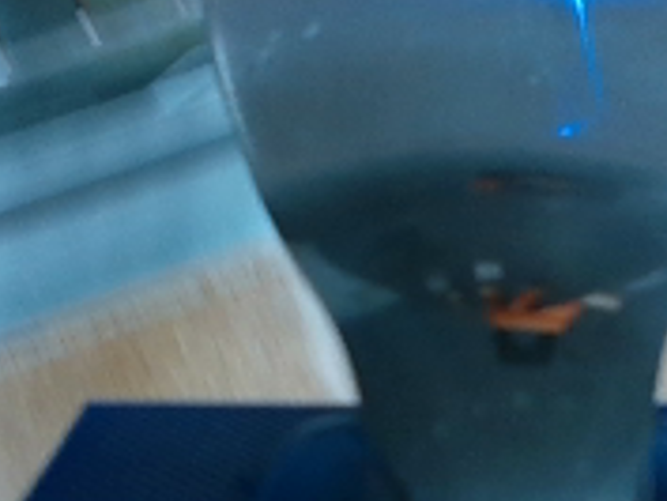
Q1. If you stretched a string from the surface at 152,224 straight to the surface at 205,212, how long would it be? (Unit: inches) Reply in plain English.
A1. The distance separating the surface at 152,224 and the surface at 205,212 is roughly 0.5 inches.

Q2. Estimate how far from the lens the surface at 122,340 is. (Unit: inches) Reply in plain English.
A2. In camera coordinates, the surface at 122,340 has a depth of 13.7 inches.

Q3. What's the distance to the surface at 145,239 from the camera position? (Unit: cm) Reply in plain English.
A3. The camera is separated from the surface at 145,239 by 28.7 centimeters.

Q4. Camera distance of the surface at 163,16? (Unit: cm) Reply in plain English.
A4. The distance between the lens and the surface at 163,16 is 23.9 centimeters.

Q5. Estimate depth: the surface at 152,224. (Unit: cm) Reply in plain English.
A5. The surface at 152,224 is at a depth of 28.7 centimeters.

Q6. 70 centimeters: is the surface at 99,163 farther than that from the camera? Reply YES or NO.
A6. NO

